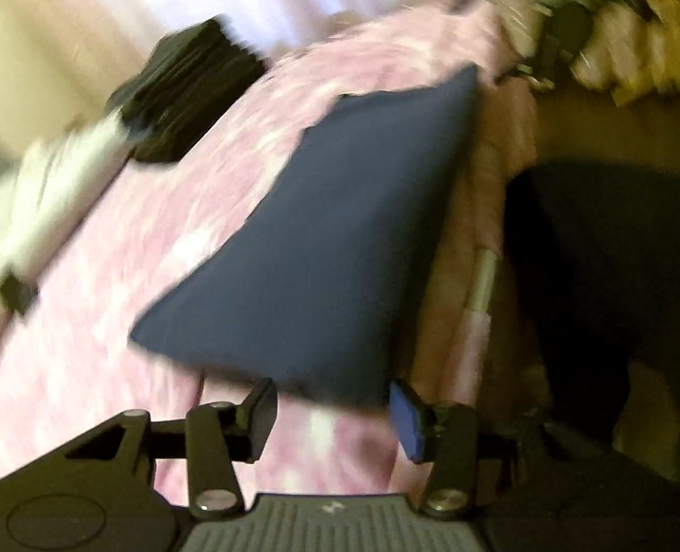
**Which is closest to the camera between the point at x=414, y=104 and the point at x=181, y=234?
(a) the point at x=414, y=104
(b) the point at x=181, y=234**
a

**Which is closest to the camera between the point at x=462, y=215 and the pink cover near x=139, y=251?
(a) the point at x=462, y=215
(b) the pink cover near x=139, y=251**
a

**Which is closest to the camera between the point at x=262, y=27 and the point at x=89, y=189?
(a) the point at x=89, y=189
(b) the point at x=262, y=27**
a

